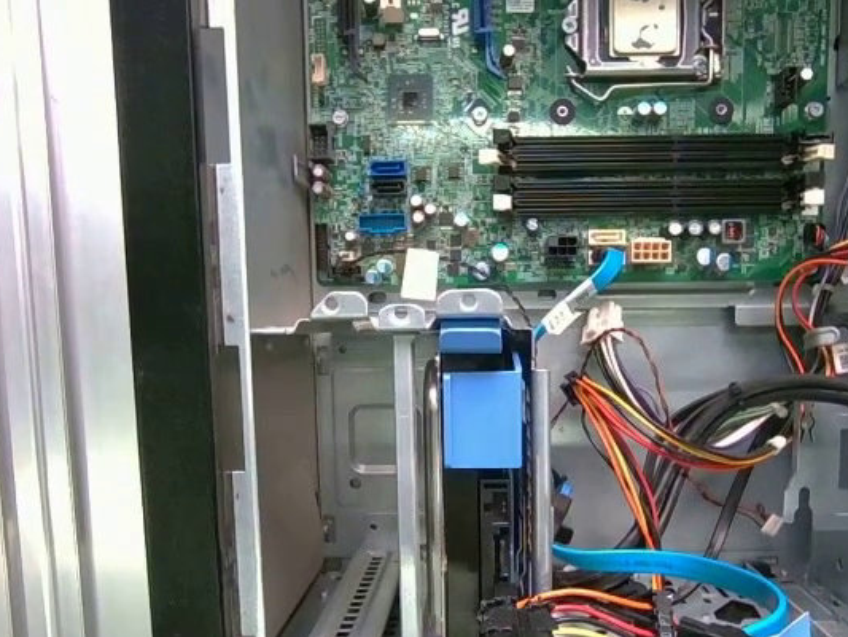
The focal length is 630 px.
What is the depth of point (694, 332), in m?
0.32
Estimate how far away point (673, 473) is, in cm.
27.0
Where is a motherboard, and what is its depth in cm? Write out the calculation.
Position in the image: (514, 136)
Edge pixels: (309, 142), (829, 142)
Span in the image = 829 - 309 = 520 px
Actual span ~ 23.9 cm
Depth = focal length * actual span / span in the image = 630 * 23.9 / 520 = 29.0 cm
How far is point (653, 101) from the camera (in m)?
0.30
